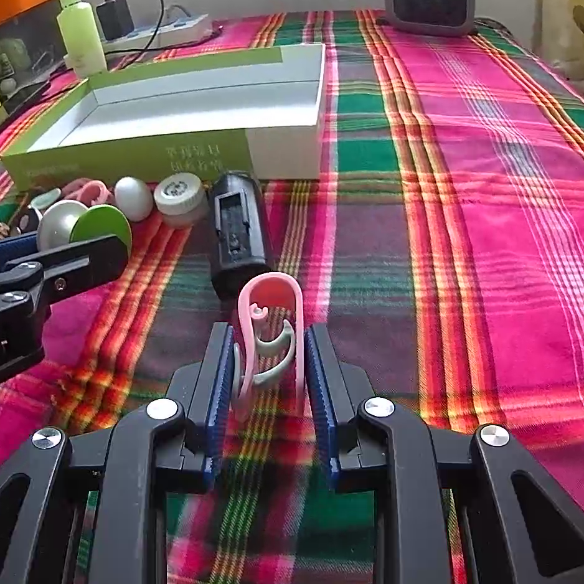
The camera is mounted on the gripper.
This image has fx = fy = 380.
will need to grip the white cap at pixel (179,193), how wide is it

2.7 centimetres

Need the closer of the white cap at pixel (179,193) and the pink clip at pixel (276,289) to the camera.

The pink clip

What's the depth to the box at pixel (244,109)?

29.5 centimetres

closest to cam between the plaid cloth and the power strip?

The plaid cloth

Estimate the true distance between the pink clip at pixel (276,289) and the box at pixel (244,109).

20.6 centimetres

